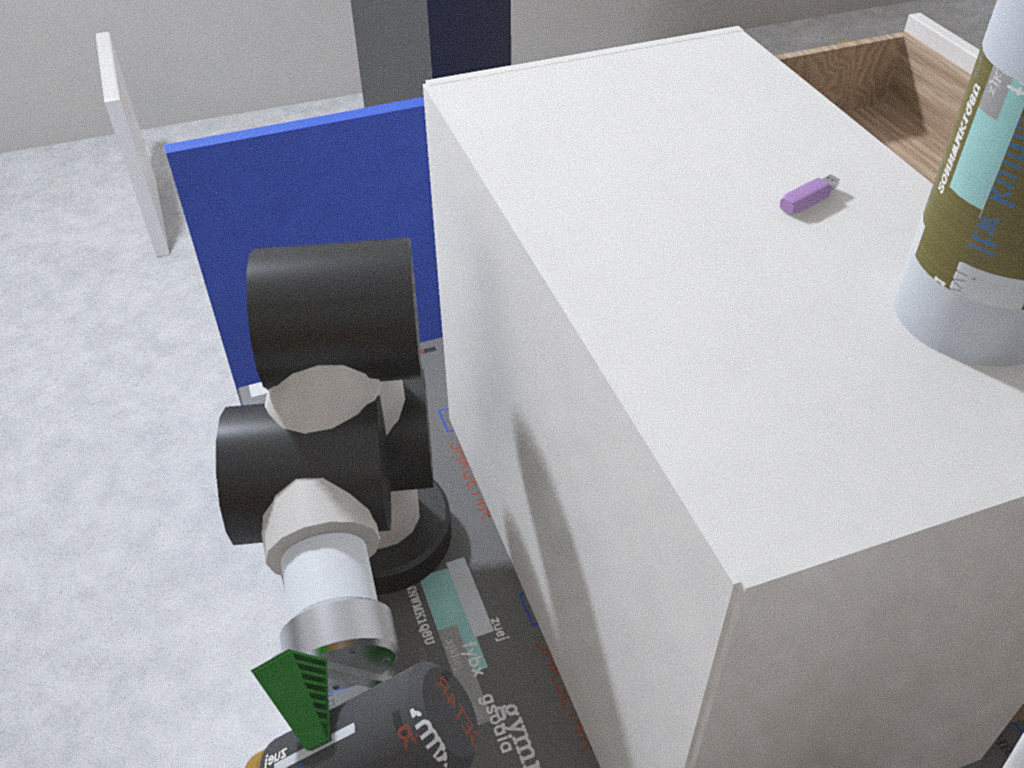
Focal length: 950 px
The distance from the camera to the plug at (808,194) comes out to 0.62 m.
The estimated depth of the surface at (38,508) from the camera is 1.91 m.
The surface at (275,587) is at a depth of 1.78 m.
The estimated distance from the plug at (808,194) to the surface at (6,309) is 2.26 m.
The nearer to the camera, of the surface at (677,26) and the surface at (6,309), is the surface at (6,309).
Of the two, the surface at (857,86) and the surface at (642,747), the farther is the surface at (857,86).
